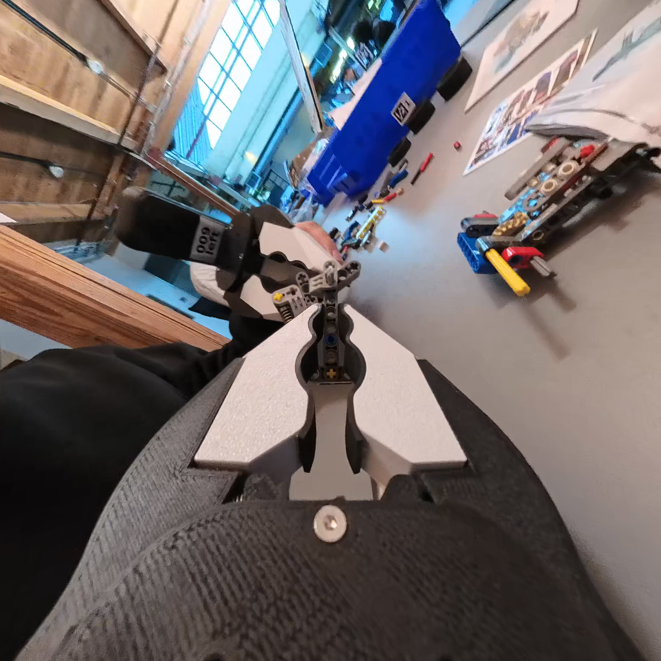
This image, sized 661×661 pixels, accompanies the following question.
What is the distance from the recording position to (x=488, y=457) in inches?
2.54

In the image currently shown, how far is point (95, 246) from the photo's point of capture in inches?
172.02

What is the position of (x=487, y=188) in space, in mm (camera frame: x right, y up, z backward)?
(119, 108, -211)

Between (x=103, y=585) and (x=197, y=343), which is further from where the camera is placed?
(x=197, y=343)

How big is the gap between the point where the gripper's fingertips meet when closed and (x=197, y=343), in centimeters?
87.2

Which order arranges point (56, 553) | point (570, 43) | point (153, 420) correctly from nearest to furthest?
1. point (56, 553)
2. point (570, 43)
3. point (153, 420)

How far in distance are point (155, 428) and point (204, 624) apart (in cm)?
31.6

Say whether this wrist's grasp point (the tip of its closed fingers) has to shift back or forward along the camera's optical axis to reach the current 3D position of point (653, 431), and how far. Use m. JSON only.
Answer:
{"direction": "back", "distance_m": 0.073}

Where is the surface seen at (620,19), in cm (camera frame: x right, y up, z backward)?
(19.1, 20.5, -18.3)

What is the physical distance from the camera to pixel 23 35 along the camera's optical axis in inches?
97.99

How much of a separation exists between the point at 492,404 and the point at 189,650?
0.410 feet

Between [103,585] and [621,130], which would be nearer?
[103,585]

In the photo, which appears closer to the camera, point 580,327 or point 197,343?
point 580,327

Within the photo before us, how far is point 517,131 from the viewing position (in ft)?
0.707

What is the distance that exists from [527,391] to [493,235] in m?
0.084

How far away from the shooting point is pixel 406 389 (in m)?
0.083

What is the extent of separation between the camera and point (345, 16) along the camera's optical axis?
4.389 m

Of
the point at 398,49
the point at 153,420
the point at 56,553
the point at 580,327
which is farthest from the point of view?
the point at 398,49

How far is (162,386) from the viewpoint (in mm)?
351

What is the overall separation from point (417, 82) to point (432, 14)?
0.087 metres

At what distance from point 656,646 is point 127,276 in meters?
5.603

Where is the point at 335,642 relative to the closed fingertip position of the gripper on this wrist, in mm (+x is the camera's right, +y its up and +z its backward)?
(1, -57, 115)

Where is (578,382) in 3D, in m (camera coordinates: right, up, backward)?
(0.090, -0.019, -0.101)

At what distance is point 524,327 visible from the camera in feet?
0.422

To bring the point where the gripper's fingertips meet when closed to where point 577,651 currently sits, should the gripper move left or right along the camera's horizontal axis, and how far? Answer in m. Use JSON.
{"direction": "right", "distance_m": 0.033}

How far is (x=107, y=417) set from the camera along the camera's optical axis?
27.9 centimetres

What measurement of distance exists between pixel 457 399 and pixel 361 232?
367mm
